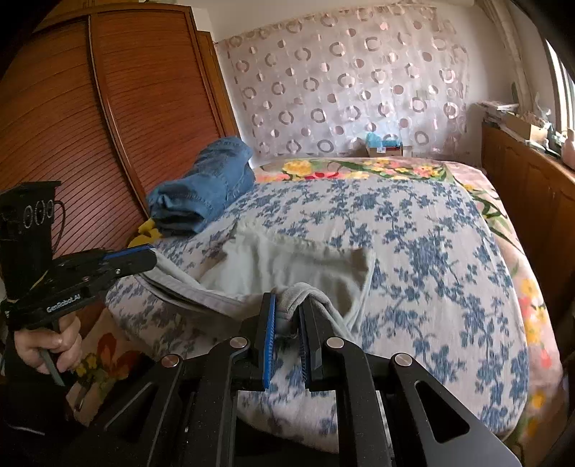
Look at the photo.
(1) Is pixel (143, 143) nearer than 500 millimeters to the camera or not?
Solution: No
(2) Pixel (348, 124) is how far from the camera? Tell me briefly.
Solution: Around 1786 millimeters.
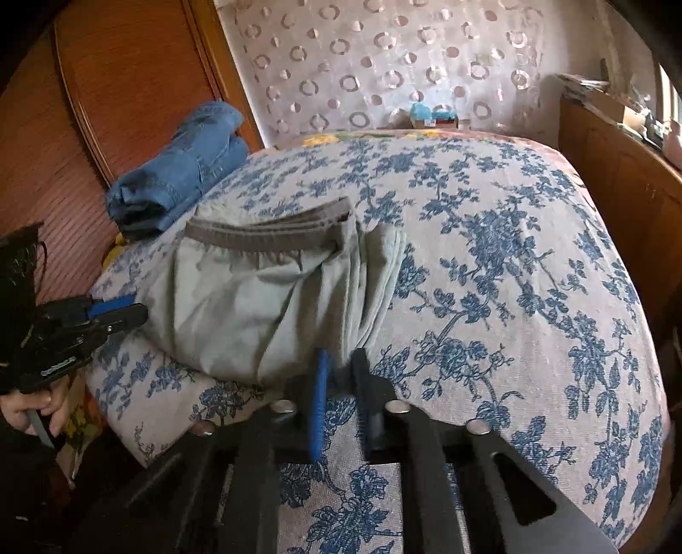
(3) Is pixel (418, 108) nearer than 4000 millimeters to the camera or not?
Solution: Yes
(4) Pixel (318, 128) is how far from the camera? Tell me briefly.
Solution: Around 1868 millimeters.
